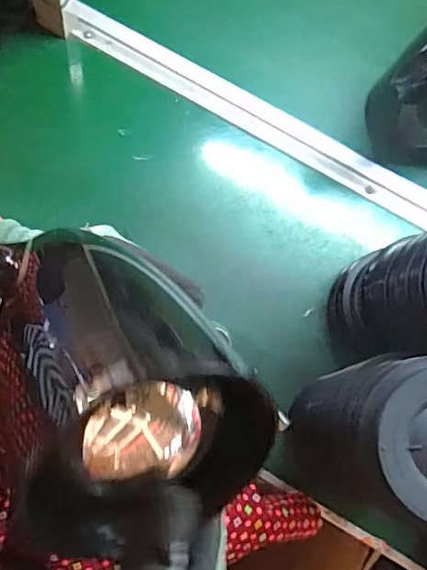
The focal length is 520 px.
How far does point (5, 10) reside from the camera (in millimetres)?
582

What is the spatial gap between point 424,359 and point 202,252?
0.904ft

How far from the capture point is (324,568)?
0.605 m

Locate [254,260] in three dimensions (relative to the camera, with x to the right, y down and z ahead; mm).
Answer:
(38, -28, 613)

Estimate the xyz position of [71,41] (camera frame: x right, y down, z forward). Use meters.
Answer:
(-0.176, -0.292, 0.608)

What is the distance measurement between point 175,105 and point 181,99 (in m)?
0.011

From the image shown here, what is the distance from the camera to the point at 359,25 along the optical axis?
0.718 metres

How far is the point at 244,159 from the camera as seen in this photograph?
2.042 ft

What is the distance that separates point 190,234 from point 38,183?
18.9 cm

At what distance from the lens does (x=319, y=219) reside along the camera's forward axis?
0.639 meters

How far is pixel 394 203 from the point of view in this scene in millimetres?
643

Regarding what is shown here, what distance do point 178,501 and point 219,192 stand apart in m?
0.417

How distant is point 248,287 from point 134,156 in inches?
7.93

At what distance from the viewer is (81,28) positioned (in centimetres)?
61.1

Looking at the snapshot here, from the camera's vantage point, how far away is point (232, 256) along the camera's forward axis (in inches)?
24.03

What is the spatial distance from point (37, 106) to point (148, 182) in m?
0.160

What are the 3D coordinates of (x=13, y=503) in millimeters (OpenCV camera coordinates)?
(-175, 188, 420)

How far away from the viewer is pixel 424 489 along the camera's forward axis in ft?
1.265
